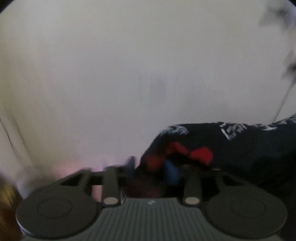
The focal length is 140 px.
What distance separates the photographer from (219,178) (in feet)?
0.25

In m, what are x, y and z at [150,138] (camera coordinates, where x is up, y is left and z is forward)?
(-0.033, 0.005, 0.385)

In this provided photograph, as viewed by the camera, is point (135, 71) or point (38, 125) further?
point (38, 125)

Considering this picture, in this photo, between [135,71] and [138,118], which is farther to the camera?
[138,118]

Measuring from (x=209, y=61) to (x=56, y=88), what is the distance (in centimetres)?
40.1

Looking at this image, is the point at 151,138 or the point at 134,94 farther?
the point at 151,138

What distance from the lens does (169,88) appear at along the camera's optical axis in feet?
1.01

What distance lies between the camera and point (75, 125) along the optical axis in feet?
1.17

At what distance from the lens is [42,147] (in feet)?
1.30

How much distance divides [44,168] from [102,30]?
570 mm

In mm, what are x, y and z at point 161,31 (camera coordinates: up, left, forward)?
(204, -19, 240)

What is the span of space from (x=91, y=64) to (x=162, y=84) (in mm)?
176

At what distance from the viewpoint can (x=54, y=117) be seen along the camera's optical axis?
1.115 feet

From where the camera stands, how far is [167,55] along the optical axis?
0.883ft

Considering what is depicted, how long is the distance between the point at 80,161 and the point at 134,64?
0.37 meters

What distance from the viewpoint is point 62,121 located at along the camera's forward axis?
1.145ft

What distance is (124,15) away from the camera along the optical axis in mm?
219
